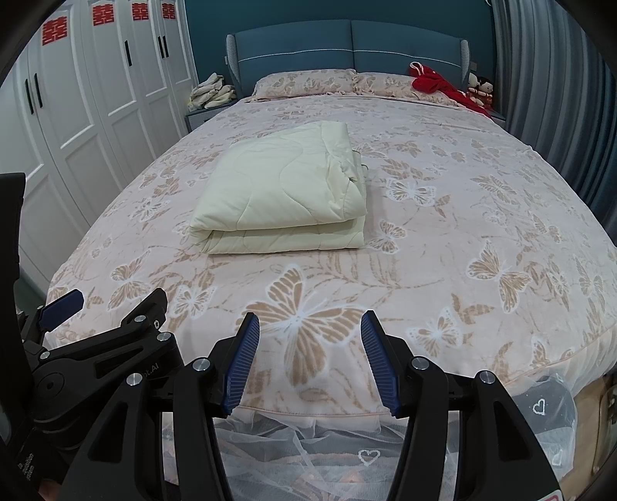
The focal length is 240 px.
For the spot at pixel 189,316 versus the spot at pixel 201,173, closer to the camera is the spot at pixel 189,316.
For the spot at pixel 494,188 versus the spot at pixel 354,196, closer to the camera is the spot at pixel 354,196.
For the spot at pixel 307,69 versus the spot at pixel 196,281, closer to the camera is the spot at pixel 196,281.
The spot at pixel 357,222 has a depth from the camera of 33.6 centimeters.
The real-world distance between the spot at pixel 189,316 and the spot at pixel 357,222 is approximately 26.7 centimeters.
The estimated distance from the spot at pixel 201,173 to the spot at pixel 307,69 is 141.5 centimeters.
